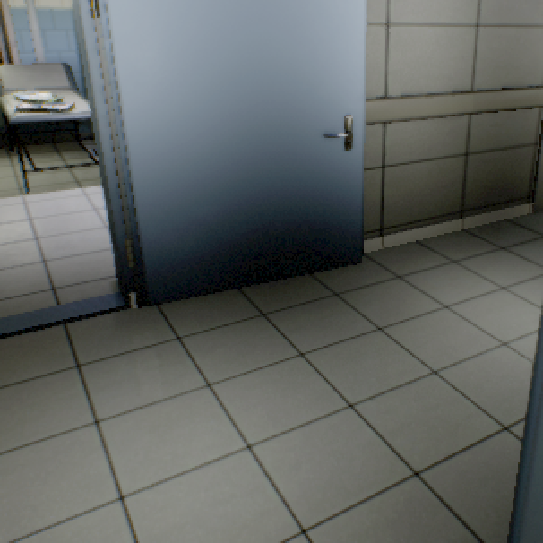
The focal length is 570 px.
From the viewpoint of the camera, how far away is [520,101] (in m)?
4.33

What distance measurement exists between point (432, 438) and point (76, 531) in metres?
1.38

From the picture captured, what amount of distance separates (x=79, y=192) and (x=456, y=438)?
15.1ft

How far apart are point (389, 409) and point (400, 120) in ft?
7.14

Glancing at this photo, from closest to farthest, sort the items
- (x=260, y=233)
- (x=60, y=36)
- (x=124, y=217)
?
(x=124, y=217) → (x=260, y=233) → (x=60, y=36)

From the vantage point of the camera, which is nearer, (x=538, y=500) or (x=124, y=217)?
(x=538, y=500)

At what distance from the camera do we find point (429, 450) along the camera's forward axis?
2.38 metres

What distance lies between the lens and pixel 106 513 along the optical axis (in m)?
2.29

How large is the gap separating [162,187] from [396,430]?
6.12 ft

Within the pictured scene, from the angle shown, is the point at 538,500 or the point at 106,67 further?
the point at 106,67

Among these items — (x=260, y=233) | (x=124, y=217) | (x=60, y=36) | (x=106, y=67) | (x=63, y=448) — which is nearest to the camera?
(x=63, y=448)

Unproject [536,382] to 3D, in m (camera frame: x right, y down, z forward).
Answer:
(0.39, 0.17, 0.80)

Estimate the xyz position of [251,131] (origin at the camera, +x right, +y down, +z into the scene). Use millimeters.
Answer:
(-92, -826, 3411)

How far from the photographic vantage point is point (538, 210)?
16.2 feet

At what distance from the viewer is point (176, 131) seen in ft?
10.8

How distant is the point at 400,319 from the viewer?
3.36 metres

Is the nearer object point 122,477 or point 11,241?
point 122,477

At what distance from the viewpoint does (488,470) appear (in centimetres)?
224

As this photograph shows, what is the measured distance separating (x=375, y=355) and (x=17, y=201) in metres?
4.04

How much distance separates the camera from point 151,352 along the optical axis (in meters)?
3.25

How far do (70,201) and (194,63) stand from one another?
290 centimetres

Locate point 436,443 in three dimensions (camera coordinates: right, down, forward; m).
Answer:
(0.72, 0.74, 2.41)

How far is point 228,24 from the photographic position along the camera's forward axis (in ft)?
10.3
